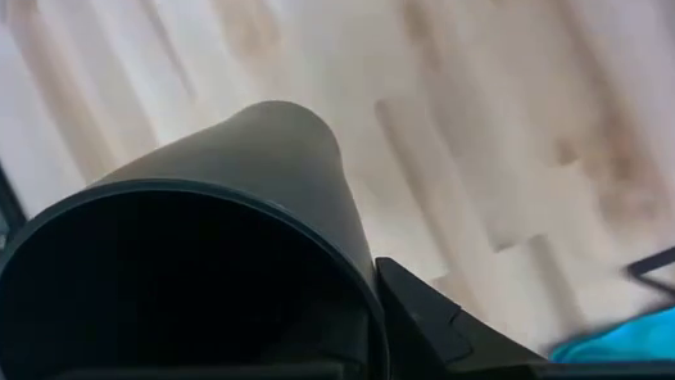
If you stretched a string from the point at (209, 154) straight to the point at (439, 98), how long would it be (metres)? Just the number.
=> 0.282
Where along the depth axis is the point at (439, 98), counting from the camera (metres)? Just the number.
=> 0.344
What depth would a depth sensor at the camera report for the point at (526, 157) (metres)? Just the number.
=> 0.341
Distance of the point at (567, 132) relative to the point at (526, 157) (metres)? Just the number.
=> 0.038
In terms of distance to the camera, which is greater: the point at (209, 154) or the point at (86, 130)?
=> point at (86, 130)
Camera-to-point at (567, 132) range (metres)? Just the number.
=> 0.337
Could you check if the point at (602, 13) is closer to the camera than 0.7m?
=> Yes
